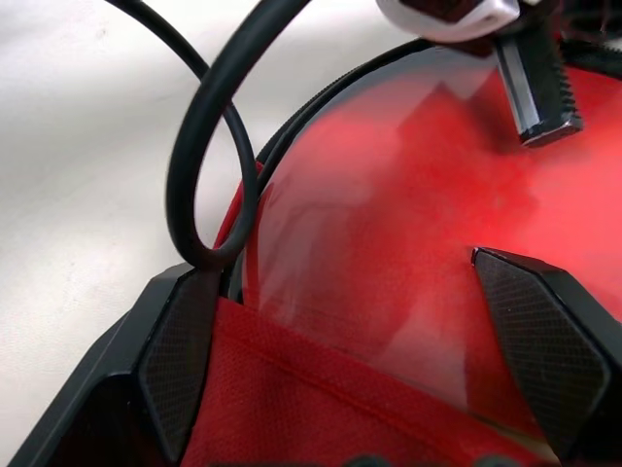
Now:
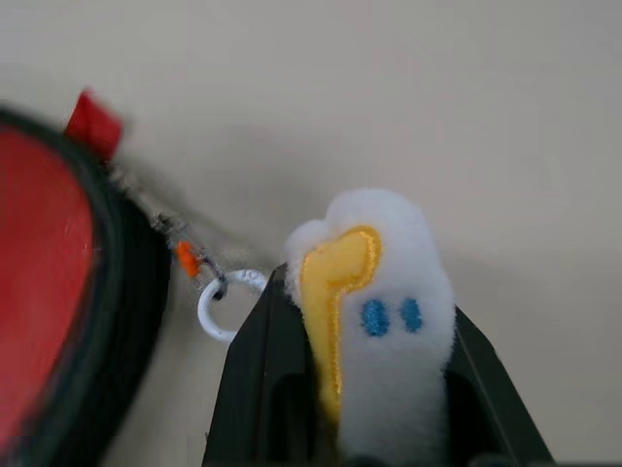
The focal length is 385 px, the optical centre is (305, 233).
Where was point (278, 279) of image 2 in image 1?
on the gripper
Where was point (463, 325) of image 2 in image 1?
on the gripper
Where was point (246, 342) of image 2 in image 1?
on the gripper
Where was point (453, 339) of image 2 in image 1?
on the gripper
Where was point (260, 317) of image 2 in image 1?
on the gripper
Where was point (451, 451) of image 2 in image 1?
on the gripper
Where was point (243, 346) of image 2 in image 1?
on the gripper
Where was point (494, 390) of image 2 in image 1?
on the gripper
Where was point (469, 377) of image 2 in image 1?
on the gripper
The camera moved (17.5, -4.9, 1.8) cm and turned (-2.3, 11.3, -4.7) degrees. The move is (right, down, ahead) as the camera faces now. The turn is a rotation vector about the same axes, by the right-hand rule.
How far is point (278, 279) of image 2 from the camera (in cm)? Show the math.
Match in image 1: it moves with the camera, so can't triangulate
Estimated depth ≈ 8.1 cm
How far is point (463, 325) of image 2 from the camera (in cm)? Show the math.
Match in image 1: it moves with the camera, so can't triangulate
Estimated depth ≈ 7.1 cm
